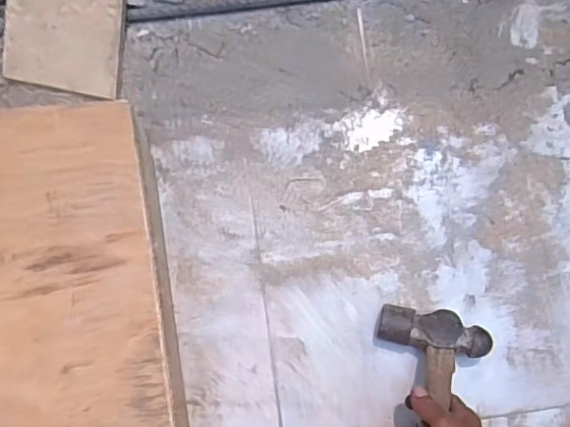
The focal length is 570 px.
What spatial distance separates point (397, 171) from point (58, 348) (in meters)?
0.376

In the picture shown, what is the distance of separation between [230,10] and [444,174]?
0.942 ft

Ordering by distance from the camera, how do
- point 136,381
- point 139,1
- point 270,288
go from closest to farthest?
point 136,381 < point 270,288 < point 139,1

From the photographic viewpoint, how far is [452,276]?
0.602 meters

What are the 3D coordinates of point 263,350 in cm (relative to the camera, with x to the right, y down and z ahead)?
(-2.0, 14.7, 60.1)

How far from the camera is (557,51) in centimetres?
65.4

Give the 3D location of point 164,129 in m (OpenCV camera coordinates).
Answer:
(-0.117, -0.082, 0.659)

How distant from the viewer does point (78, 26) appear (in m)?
0.660

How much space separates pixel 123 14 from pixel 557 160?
48.6 centimetres

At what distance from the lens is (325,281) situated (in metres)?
0.612

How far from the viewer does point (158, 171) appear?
0.649 m

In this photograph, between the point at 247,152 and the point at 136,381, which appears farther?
the point at 247,152

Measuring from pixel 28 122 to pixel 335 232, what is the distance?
0.298 metres

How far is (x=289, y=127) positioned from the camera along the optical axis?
65.0 centimetres

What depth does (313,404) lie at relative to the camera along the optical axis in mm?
586

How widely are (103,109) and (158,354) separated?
0.754 feet

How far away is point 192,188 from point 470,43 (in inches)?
13.74

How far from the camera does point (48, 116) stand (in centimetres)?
59.3

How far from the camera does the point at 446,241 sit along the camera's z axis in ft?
2.005

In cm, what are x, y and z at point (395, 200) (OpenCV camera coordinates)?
(12.5, -1.3, 62.6)

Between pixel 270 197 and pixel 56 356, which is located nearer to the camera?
pixel 56 356

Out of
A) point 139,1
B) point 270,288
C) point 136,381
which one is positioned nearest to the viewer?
point 136,381

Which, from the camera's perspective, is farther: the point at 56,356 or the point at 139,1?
the point at 139,1
